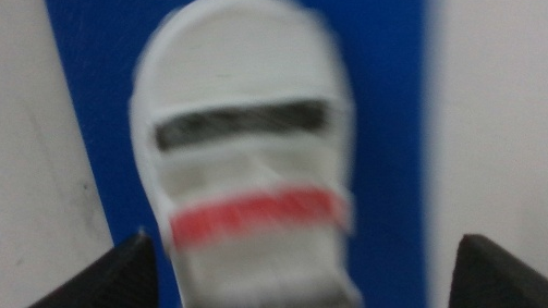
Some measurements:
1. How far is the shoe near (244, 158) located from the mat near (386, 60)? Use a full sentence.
In the real scene, the shoe near (244, 158) and the mat near (386, 60) are separated by 0.06m, point to point.
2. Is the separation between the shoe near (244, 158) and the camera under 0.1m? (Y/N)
N.
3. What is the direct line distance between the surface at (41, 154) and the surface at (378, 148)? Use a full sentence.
In the real scene, the surface at (41, 154) and the surface at (378, 148) are separated by 0.12m, point to point.
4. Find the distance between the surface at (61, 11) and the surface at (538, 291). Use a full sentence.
The vector from the surface at (61, 11) to the surface at (538, 291) has a length of 0.15m.
